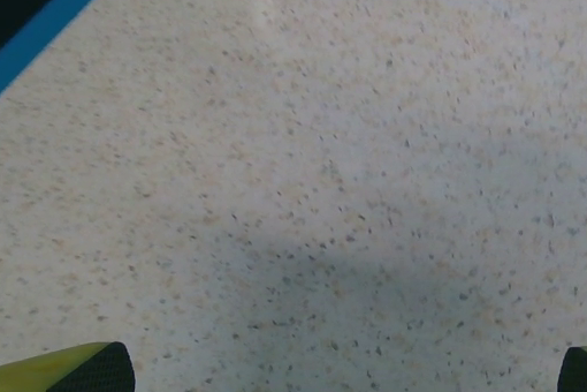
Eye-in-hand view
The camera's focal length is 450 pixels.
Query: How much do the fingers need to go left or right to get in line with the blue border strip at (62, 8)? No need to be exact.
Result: 21 centimetres left
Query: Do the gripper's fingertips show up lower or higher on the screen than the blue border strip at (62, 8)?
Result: Lower
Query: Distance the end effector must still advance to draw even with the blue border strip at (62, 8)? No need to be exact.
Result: About 29 centimetres
